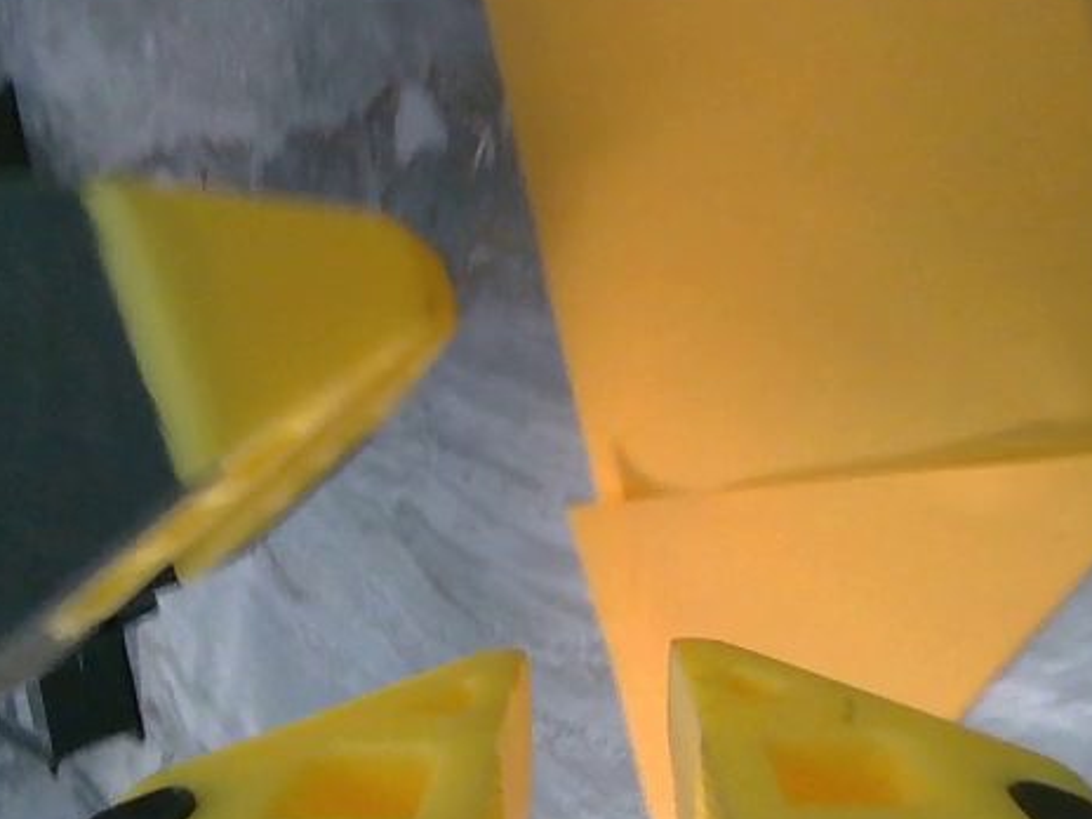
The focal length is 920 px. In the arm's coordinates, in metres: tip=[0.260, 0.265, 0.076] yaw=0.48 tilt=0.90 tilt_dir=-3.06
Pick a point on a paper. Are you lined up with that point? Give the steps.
Paper: pixel (824, 201)
Spot straight below the gripper: (916, 545)
Error right in the image ≈ -0.016 m
Error up in the image ≈ 0.050 m
Image right, in the arm's axes = (cos(yaw), sin(yaw)) = (cos(0.48), sin(0.48)) = (0.887, 0.462)
Image up, in the arm's axes = (-sin(yaw), cos(yaw)) = (-0.462, 0.887)
Move = error right × image right + error up × image up = -0.016 × (0.887, 0.462) + 0.050 × (-0.462, 0.887) = (-0.037, 0.037) m
New position = tip + move = (0.260, 0.265) + (-0.037, 0.037) = (0.223, 0.302) m
Distance to move = √((-0.037)² + 0.037²) = 0.052 m
Lined up (within 0.02 m)? 0.052 ≥ 0.02, so no
